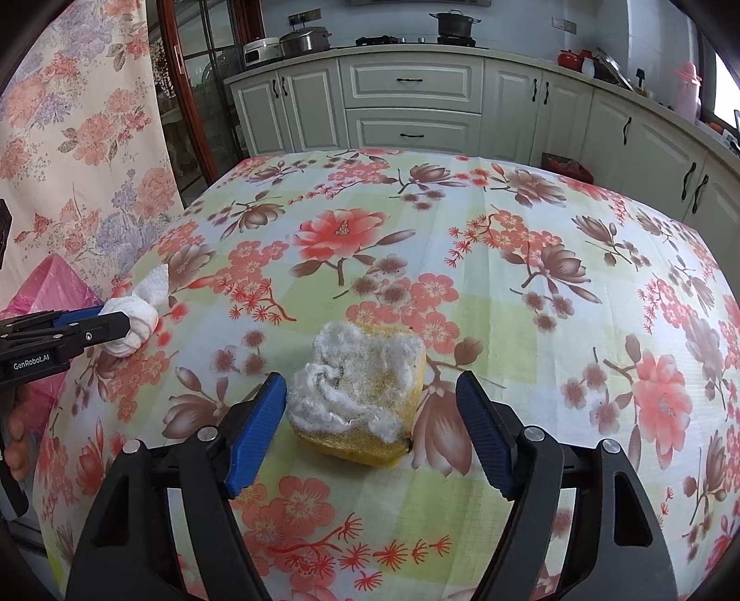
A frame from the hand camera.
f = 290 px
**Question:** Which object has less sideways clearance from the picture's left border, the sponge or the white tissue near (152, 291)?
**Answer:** the white tissue

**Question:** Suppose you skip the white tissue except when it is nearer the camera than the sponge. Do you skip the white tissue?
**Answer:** yes

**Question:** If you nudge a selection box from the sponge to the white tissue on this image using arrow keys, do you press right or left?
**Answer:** left

